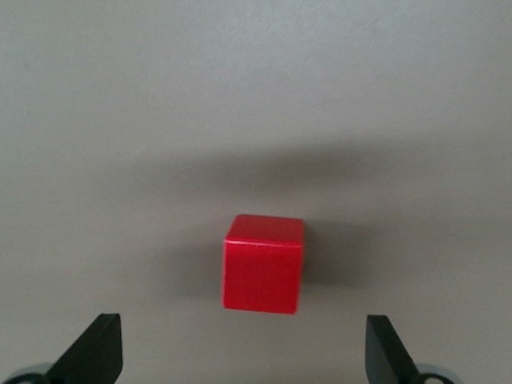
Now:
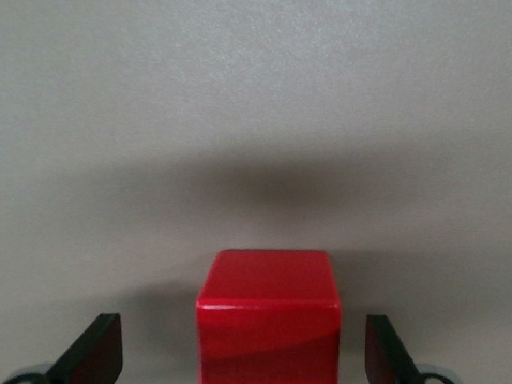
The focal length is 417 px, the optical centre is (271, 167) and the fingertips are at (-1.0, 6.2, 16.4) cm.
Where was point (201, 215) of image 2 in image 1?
[221, 193]
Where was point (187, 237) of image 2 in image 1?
[210, 207]
